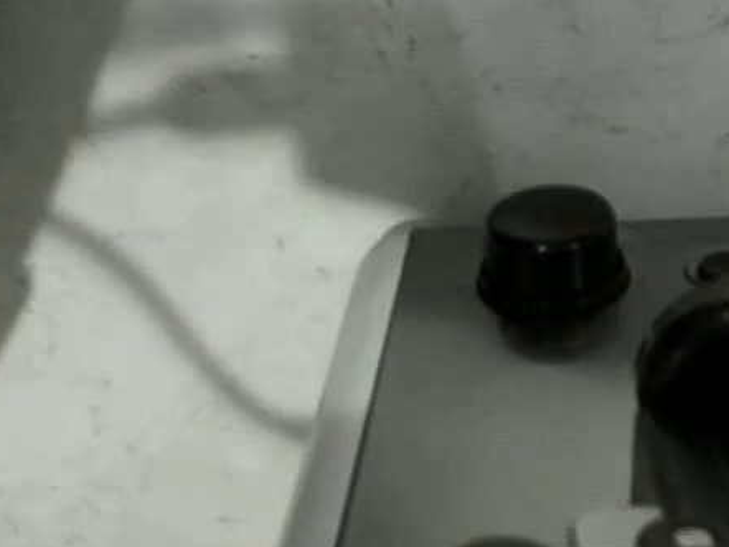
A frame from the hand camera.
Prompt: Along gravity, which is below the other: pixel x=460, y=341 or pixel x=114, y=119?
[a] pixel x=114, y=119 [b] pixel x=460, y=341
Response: a

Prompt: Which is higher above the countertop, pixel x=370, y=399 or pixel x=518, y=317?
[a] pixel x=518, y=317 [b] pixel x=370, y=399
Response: b

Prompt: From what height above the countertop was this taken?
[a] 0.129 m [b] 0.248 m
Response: b

